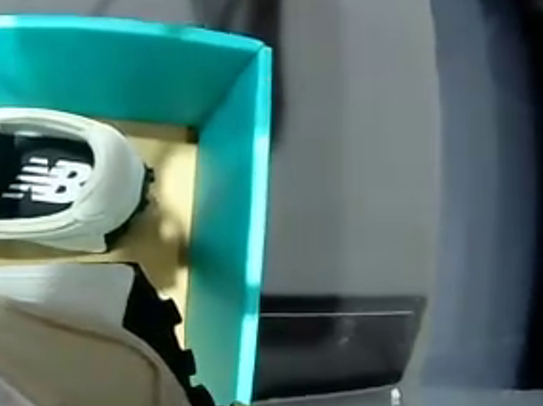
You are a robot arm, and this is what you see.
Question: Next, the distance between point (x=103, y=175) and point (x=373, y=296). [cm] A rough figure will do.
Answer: 31

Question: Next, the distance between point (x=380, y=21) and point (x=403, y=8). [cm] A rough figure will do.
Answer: 5

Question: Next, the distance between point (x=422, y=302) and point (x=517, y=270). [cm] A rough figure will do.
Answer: 160

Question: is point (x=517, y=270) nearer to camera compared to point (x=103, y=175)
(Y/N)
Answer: N

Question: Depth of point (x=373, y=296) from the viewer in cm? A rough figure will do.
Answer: 40

